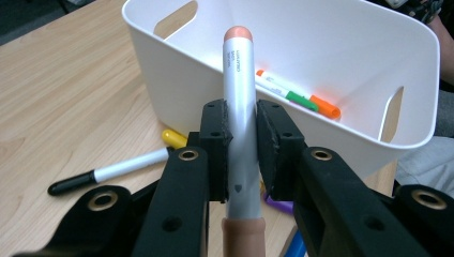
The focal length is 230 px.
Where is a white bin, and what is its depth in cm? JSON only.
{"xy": [177, 69], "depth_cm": 18.9}
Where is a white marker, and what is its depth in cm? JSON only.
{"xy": [239, 107], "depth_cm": 11.1}
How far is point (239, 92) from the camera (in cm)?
11.4
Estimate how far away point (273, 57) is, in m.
0.34
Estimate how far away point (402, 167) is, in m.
0.36
